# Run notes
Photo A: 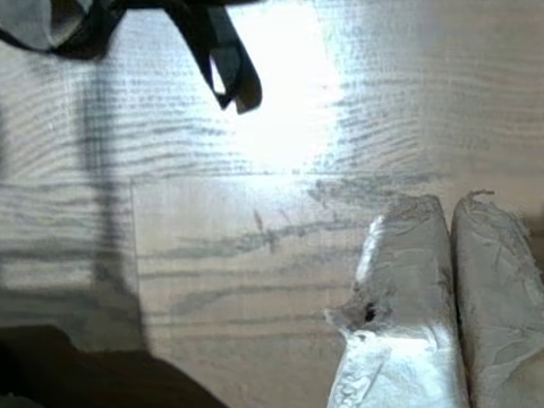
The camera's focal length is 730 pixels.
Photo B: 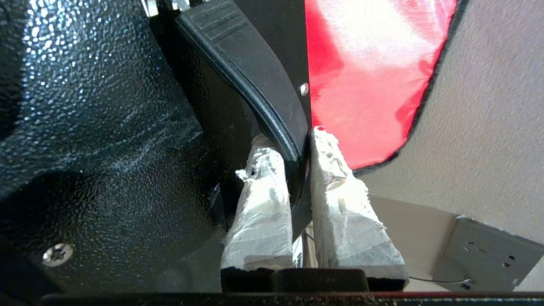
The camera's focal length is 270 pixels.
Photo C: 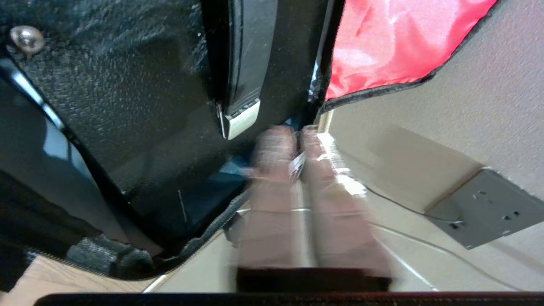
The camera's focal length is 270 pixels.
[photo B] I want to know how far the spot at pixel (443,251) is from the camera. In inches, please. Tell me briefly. Around 16.4 inches.
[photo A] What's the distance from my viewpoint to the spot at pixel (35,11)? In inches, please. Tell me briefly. Looks like 23.4 inches.
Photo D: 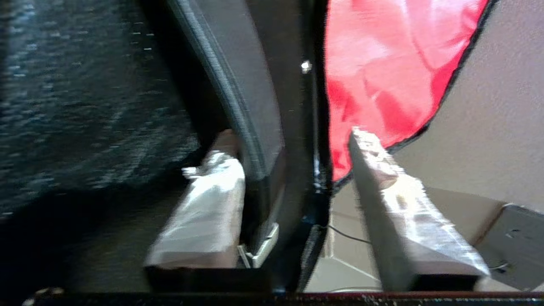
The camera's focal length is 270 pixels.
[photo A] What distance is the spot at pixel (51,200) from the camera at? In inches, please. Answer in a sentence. It's 24.1 inches away.
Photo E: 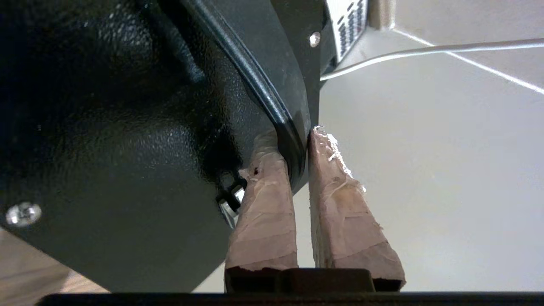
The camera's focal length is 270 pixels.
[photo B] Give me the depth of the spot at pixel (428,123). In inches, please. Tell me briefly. Roughly 12.7 inches.
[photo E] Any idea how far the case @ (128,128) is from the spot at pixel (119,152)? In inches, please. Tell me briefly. Estimated: 0.4 inches.
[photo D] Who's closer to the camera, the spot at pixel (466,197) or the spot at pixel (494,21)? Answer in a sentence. The spot at pixel (494,21) is closer to the camera.
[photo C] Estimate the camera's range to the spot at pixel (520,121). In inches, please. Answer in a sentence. The spot at pixel (520,121) sits about 12.1 inches away.
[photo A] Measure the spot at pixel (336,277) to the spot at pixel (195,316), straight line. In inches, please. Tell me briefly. About 4.7 inches apart.
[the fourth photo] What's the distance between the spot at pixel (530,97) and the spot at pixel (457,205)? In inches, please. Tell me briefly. roughly 8.3 inches
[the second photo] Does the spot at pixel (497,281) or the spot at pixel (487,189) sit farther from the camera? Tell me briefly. Probably the spot at pixel (497,281).
